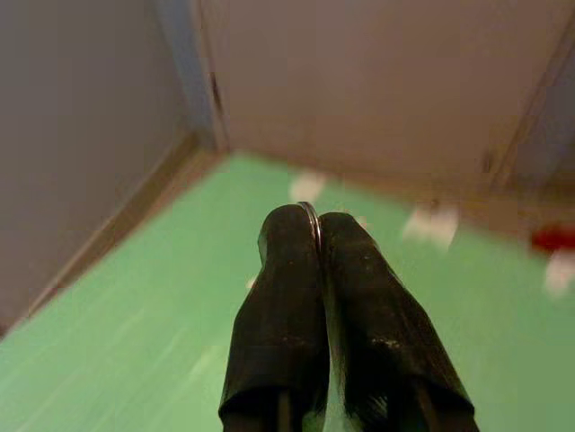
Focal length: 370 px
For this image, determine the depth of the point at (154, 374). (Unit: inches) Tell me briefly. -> The camera is 9.7 inches from the point at (154, 374).
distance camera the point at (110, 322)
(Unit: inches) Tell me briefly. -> Depth: 11.0 inches.
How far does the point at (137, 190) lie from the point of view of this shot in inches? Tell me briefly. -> 38.9 inches from the camera.
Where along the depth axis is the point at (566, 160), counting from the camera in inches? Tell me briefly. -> About 34.7 inches from the camera.
